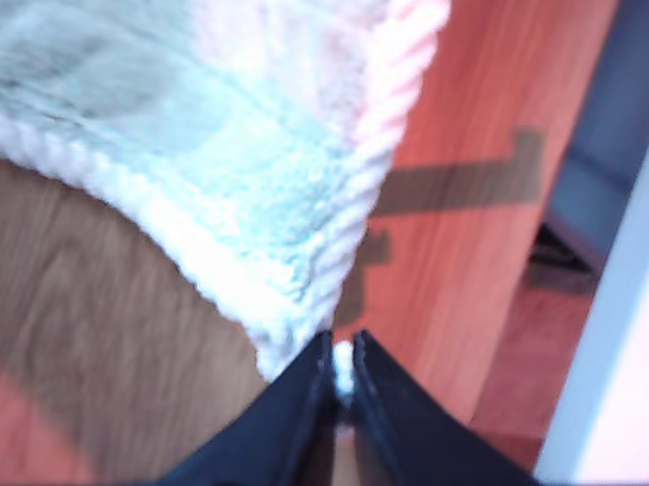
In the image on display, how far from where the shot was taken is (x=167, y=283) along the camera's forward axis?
0.168m

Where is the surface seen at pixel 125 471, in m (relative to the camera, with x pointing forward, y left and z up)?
(0.182, 0.052, -0.060)

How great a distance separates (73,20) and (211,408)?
0.337 ft

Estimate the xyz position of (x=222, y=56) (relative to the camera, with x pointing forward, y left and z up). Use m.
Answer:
(0.165, 0.025, 0.046)

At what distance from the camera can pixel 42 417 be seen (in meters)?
0.174

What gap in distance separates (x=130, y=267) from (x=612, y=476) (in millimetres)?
148

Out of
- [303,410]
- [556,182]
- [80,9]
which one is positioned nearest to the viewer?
[303,410]

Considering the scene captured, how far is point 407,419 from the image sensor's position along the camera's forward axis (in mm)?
96

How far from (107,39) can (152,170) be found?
0.110 feet

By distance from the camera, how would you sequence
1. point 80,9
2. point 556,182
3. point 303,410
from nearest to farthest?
point 303,410
point 80,9
point 556,182

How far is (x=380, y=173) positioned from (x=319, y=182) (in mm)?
16

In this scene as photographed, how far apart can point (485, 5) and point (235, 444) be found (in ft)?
0.380

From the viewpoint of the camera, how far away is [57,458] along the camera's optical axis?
178mm

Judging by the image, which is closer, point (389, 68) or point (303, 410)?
point (303, 410)

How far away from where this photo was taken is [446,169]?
168 mm

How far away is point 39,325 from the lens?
167 millimetres

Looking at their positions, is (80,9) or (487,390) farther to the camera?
(487,390)

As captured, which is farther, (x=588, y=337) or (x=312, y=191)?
(x=588, y=337)

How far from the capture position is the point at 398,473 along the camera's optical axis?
0.279 feet

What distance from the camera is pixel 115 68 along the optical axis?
16.5 cm

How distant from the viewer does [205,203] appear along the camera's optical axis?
0.174 meters

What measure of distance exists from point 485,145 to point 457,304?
1.67 inches

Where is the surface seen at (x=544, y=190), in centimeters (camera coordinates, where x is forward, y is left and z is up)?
(17.3, -5.6, 1.3)
